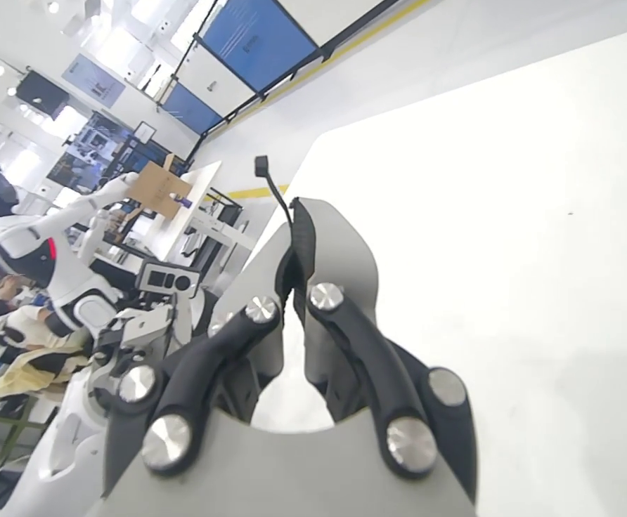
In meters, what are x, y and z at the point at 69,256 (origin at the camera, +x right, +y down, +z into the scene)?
(-1.153, -0.014, 1.444)

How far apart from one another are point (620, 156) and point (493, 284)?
0.511ft

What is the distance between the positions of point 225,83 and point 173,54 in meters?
2.492

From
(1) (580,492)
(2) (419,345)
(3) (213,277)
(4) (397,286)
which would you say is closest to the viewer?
(1) (580,492)

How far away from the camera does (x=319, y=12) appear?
2.461m

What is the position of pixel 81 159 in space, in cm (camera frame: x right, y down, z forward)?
(-293.1, -127.3, 374.6)

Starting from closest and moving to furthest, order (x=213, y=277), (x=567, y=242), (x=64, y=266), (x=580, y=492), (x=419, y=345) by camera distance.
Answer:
(x=580, y=492)
(x=567, y=242)
(x=419, y=345)
(x=64, y=266)
(x=213, y=277)

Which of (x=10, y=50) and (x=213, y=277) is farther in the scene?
(x=10, y=50)

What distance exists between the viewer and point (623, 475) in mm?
219

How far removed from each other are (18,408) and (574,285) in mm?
5136

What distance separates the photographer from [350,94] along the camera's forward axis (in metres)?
2.132

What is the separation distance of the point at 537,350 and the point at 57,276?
1.776m

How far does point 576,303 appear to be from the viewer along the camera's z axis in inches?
10.65

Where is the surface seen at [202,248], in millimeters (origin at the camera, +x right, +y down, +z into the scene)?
(-859, -95, 2456)

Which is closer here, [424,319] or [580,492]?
[580,492]

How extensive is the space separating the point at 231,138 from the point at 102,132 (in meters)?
1.717

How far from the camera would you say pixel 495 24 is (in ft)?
4.704

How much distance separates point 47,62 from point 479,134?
5594 millimetres

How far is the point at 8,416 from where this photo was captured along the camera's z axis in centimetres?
352.5

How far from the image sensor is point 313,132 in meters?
2.281

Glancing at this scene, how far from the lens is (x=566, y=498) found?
9.18 inches

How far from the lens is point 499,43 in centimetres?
136.9

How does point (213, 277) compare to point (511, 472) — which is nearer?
point (511, 472)
